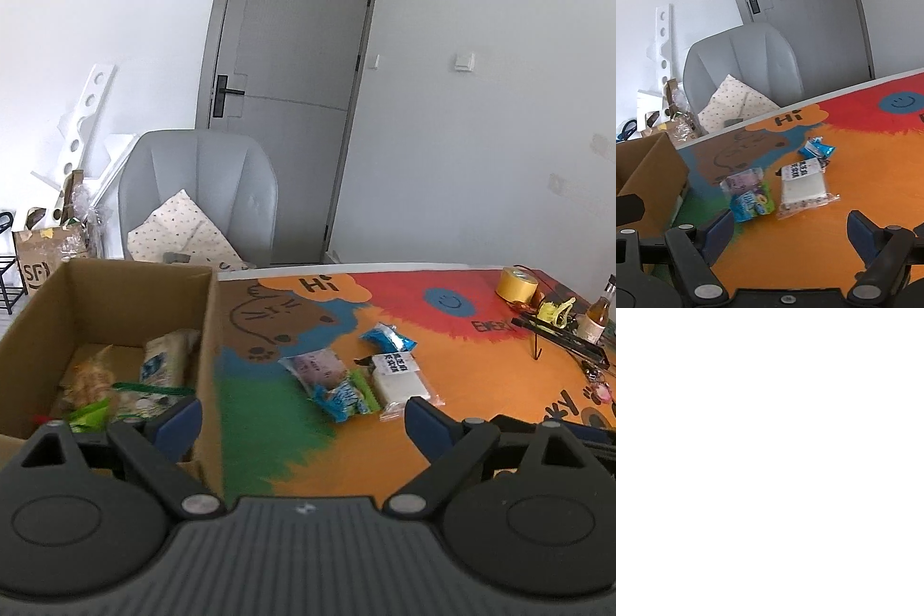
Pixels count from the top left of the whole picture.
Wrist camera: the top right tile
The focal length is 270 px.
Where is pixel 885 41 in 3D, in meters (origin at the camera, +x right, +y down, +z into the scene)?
(0.769, -0.760, 1.579)

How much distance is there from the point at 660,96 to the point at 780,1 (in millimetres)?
1075

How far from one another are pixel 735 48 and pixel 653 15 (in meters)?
1.063

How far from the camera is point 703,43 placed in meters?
1.091

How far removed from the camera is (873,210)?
276 mm

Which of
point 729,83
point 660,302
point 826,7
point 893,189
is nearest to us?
point 660,302

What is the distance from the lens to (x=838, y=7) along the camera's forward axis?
174.2cm

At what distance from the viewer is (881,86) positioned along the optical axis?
0.538 metres

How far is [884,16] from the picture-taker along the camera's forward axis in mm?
1454

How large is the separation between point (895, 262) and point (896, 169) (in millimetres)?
277

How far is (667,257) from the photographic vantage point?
87 millimetres

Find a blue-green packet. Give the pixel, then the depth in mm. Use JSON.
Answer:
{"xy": [751, 204], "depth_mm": 315}

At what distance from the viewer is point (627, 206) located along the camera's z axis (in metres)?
0.167

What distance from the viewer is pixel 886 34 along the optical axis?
153.6 centimetres

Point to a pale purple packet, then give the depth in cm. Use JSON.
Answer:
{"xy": [741, 180], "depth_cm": 35.5}

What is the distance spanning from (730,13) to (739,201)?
176.9cm

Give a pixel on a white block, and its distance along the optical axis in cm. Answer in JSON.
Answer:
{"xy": [801, 187], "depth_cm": 31.2}

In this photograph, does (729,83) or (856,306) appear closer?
(856,306)

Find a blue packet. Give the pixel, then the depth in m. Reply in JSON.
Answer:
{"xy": [817, 149], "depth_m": 0.360}

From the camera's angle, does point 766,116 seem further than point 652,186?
Yes

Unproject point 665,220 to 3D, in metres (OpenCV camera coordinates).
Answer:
(-0.138, 0.087, 0.326)
